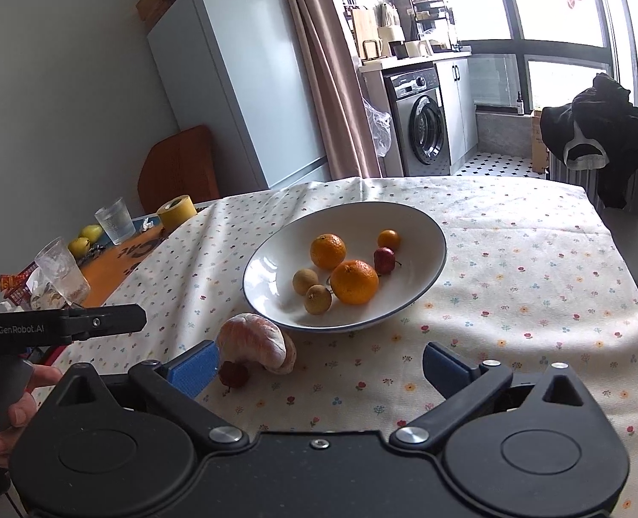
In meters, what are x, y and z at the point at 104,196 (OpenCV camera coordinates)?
(-0.952, -0.287, 1.161)

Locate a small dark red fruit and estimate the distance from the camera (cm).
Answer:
[234,372], 25.3 cm

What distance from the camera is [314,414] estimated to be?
220 mm

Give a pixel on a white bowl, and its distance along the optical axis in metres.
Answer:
(429,236), 0.312 metres

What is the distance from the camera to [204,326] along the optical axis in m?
0.340

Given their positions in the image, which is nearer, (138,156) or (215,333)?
(215,333)

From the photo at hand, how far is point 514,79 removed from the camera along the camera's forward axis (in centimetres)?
197.8

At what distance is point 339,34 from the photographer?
108.4cm

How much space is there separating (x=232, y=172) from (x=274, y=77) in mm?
412

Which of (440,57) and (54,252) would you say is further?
(440,57)

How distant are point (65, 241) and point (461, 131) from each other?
8.641 ft

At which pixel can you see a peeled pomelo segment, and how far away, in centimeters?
[255, 342], 24.2 centimeters

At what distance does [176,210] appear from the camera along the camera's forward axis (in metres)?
0.609

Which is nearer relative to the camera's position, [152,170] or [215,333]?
[215,333]

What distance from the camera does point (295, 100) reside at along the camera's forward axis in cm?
113.5

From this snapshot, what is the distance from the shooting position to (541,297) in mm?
238

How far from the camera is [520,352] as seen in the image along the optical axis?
0.666 feet

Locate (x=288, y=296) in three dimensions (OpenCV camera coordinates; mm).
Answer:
(-32, 40, 330)

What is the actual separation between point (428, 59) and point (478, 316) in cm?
195.5

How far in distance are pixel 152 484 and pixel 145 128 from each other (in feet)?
5.090
